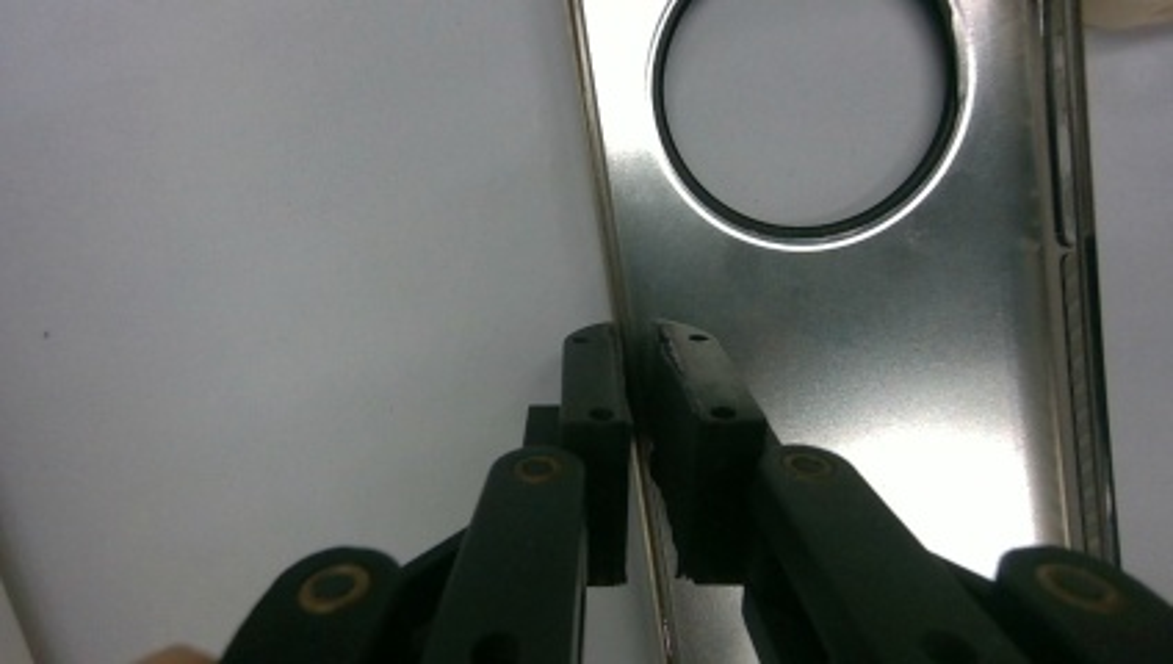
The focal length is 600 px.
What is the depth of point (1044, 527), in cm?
10.5
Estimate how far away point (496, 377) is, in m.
0.114
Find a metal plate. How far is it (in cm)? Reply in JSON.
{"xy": [903, 319], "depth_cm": 11.1}
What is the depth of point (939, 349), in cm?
11.1
